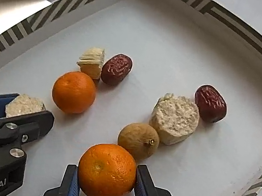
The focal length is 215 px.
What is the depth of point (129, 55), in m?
0.180
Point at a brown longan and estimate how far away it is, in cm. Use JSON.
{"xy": [138, 141], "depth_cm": 12.3}
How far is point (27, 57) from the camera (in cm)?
20.4
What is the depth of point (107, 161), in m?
0.108
